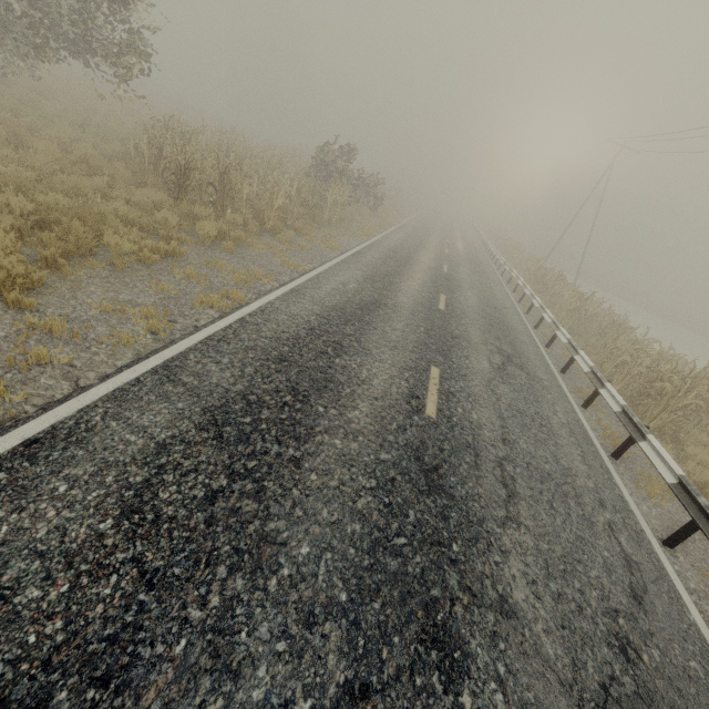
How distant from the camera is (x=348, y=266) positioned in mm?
11172

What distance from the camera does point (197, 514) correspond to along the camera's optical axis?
2.97 metres

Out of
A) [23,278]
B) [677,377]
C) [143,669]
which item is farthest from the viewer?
[677,377]

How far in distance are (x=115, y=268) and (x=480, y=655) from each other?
24.2ft

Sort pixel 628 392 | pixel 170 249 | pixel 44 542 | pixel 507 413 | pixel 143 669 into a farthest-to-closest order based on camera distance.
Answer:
pixel 628 392 → pixel 170 249 → pixel 507 413 → pixel 44 542 → pixel 143 669

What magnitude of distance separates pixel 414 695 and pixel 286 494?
69.1 inches

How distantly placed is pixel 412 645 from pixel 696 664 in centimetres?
333

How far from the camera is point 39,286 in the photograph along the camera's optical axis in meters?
5.07

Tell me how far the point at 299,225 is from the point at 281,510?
11.7 metres

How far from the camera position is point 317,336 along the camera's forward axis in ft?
21.1

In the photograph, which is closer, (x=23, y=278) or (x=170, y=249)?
(x=23, y=278)

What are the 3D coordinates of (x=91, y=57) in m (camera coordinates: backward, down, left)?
(-11.70, -9.81, 8.68)

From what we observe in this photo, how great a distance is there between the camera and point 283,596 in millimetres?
2666

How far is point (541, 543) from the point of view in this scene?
13.5 ft

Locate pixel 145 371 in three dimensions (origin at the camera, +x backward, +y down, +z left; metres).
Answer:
(-4.23, 0.20, 2.49)

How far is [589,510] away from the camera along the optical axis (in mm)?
5094

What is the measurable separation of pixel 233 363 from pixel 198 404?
978 mm

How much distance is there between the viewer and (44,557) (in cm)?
238

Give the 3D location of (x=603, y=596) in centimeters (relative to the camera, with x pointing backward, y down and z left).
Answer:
(-385, 263, -270)

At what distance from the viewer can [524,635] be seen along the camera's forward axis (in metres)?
3.11

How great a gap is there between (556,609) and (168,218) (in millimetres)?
9464

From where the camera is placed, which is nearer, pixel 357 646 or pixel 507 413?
pixel 357 646

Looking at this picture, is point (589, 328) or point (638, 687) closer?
point (638, 687)
